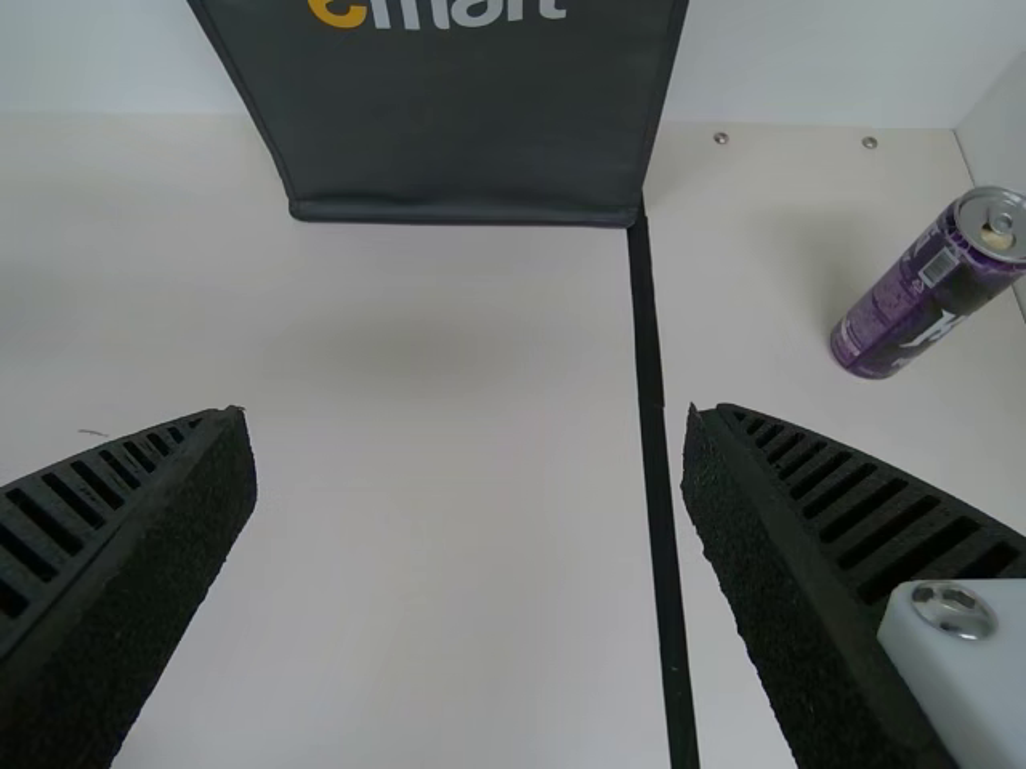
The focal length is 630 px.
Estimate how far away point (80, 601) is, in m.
0.068
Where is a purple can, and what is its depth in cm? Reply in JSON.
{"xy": [922, 295], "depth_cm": 39.1}
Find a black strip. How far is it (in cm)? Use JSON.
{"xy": [656, 402], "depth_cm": 47.2}
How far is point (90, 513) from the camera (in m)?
0.081
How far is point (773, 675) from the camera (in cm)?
7.9
